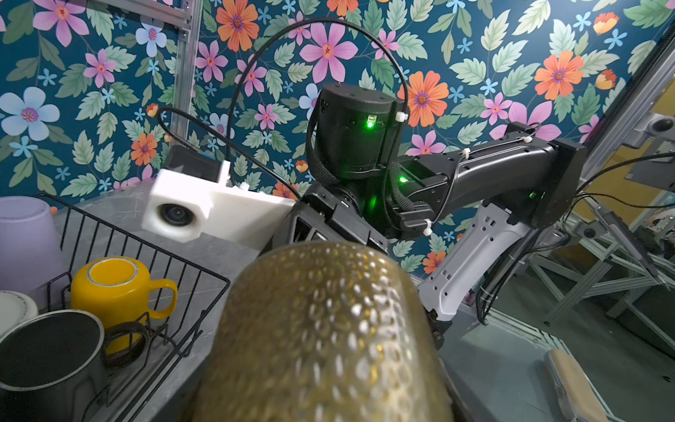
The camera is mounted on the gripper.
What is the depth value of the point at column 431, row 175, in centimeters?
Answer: 27.2
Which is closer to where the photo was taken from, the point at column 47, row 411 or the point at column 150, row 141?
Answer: point at column 47, row 411
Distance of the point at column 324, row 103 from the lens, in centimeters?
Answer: 20.7
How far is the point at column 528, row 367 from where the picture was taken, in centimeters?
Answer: 68.1
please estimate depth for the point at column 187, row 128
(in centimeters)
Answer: 80.6
